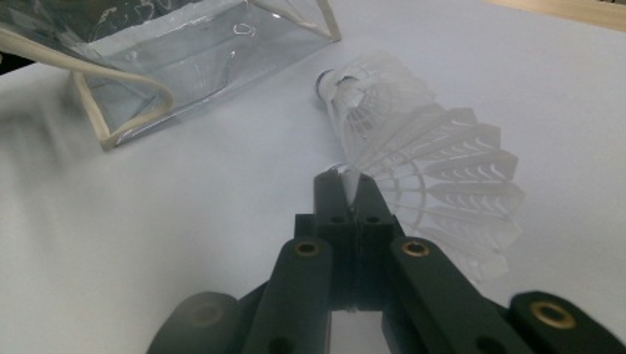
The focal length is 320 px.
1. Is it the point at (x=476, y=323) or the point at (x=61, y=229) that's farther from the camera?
the point at (x=61, y=229)
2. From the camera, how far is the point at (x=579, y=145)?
0.196 meters
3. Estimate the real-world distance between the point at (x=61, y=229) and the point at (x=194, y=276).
0.113 meters
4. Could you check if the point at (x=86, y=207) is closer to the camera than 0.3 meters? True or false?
true
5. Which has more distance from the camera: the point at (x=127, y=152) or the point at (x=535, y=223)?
the point at (x=127, y=152)
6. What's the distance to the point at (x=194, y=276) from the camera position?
0.177 meters
